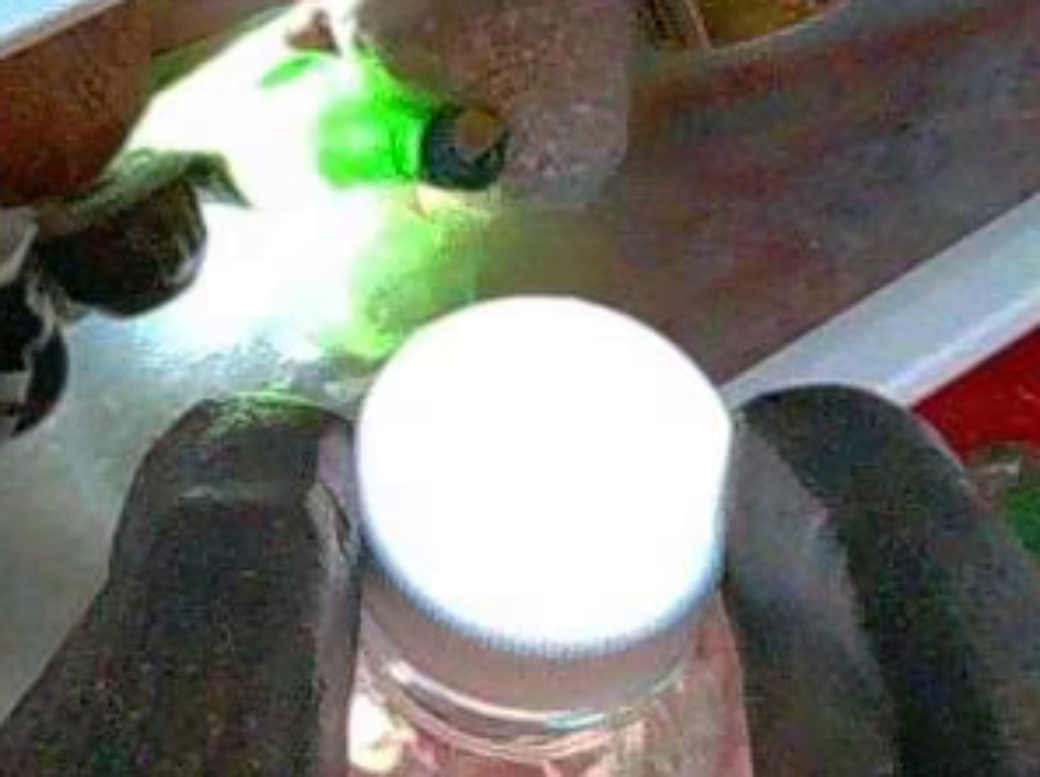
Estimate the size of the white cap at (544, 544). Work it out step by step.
True size: about 2.8 cm
Endpoints: (544, 299), (544, 708)
Size in pixels = 708 - 299 = 409 px
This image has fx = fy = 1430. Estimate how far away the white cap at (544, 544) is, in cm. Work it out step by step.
Depth = focal length * true size / size in pixels = 1430 * 2.8 / 409 = 9.8 cm
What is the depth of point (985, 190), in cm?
35.4
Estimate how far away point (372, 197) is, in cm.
51.5
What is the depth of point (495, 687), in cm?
9.5
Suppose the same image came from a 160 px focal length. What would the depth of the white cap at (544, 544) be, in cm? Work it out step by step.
Depth = focal length * true size / size in pixels = 160 * 2.8 / 409 = 1.1 cm
